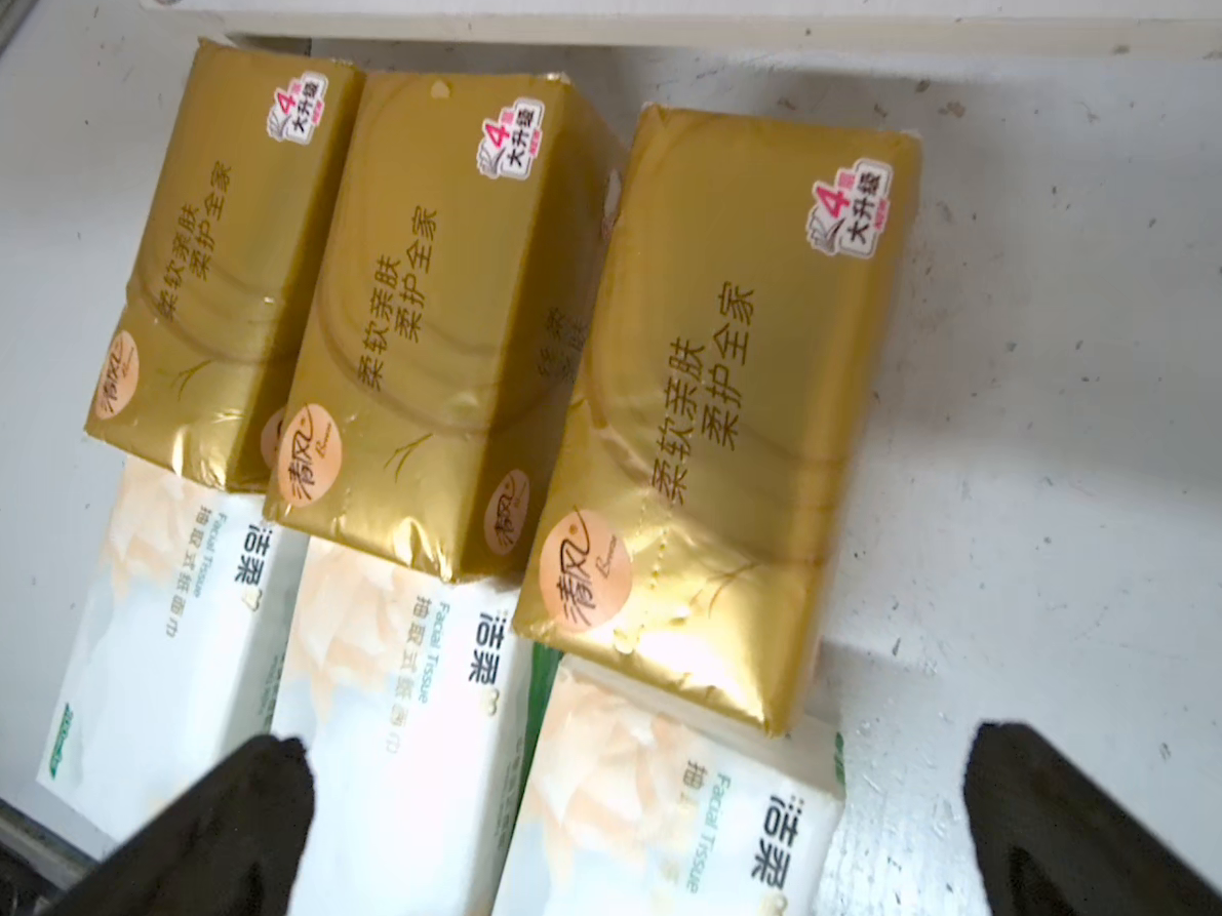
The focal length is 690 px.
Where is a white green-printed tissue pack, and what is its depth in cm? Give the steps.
Pixel: (665, 861)
Opposite edges: (515, 831), (810, 909)
Apparent size = sqrt((810 - 515)^2 + (909 - 831)^2) = 305 px
Actual size: about 8.7 cm
Distance from the camera = focal length * actual size / apparent size = 690 * 8.7 / 305 = 19.7 cm
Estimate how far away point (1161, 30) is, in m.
0.175
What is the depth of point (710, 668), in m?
0.183
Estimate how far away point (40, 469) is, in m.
0.371
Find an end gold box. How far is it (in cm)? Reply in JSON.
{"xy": [193, 386], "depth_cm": 24.8}
